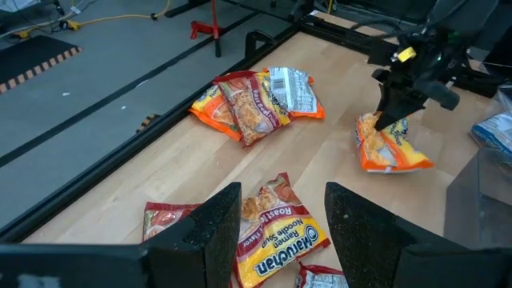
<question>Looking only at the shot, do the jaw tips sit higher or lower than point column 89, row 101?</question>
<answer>lower</answer>
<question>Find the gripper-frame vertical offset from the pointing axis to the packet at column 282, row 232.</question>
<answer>down 14.7 cm</answer>
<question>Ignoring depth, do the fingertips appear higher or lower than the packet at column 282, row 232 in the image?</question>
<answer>higher</answer>
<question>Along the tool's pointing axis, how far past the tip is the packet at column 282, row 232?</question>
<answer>16.0 cm</answer>
